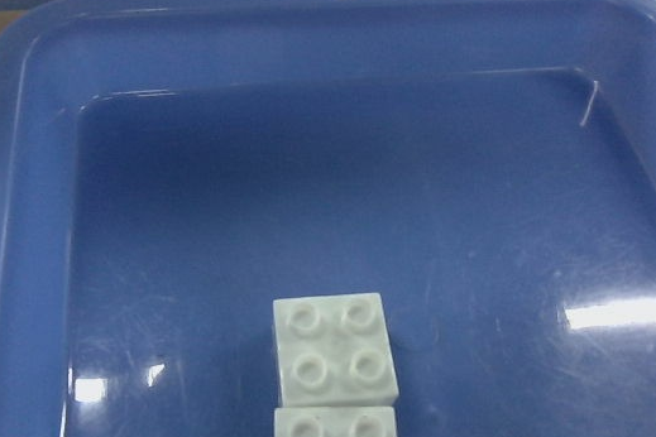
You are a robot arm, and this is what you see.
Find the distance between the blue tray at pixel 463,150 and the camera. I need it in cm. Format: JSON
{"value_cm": 22.9}
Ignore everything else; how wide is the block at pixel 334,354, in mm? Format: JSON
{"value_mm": 31}
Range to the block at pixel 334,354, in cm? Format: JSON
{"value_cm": 16.2}
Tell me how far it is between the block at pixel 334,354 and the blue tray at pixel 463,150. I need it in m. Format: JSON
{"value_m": 0.112}
